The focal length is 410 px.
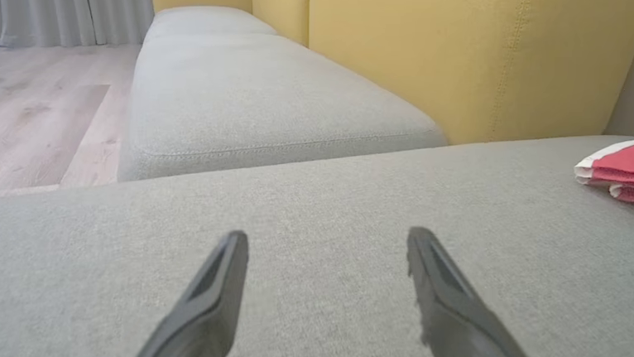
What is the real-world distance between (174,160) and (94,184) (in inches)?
30.99

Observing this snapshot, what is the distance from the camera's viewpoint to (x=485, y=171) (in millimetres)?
445

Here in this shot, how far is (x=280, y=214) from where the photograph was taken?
0.35 m

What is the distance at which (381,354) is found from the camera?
0.724 ft

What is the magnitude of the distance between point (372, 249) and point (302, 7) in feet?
5.18

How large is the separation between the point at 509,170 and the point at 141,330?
40.1 centimetres

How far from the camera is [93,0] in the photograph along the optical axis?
335.6 cm

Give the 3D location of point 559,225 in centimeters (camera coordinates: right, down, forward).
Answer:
(21.0, 4.1, 34.1)

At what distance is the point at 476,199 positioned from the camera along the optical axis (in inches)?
14.98

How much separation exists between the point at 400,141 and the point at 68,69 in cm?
261.2

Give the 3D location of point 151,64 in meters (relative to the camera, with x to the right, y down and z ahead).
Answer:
(-0.426, -0.293, 1.064)

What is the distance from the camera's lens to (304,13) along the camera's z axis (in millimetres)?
1687

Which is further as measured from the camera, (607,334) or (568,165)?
(568,165)

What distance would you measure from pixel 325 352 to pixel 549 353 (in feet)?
0.43

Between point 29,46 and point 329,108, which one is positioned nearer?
point 329,108

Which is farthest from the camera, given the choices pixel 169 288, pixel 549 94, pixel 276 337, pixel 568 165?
pixel 549 94

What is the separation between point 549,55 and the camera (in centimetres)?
66.7

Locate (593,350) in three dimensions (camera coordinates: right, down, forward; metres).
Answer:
(0.166, 0.103, 0.228)

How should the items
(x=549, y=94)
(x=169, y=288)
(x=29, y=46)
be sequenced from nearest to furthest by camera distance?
1. (x=169, y=288)
2. (x=549, y=94)
3. (x=29, y=46)

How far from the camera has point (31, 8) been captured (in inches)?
127.25

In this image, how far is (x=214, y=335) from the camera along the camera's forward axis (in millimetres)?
75

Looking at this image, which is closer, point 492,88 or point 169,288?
point 169,288

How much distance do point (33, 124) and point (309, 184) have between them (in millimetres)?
1726
